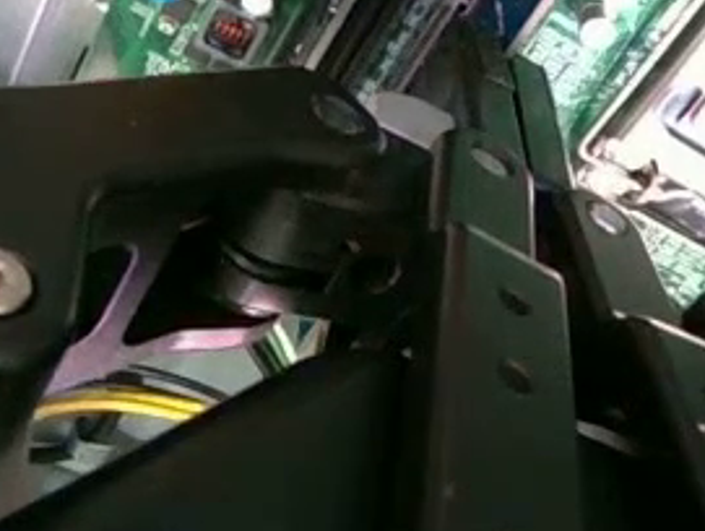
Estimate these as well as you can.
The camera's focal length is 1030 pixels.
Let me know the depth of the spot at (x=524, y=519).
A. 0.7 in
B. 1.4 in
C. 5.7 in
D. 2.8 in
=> D
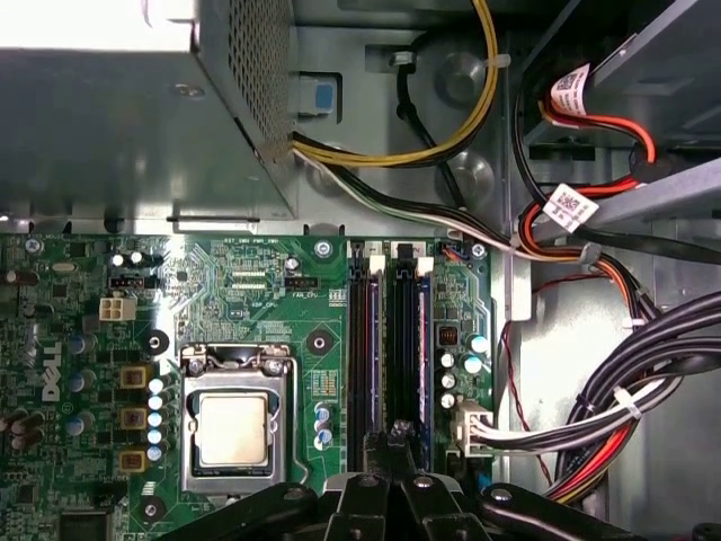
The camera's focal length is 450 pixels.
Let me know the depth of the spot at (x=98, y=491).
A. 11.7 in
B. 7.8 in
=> B
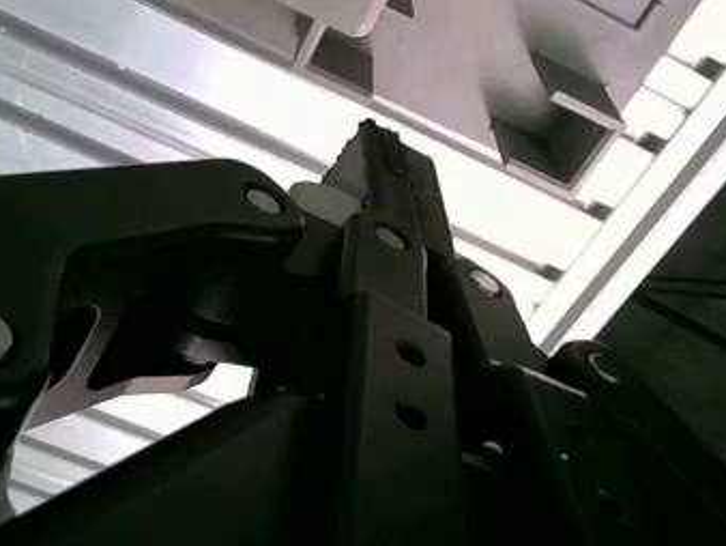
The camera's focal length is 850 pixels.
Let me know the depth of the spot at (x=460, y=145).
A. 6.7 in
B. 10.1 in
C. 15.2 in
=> C
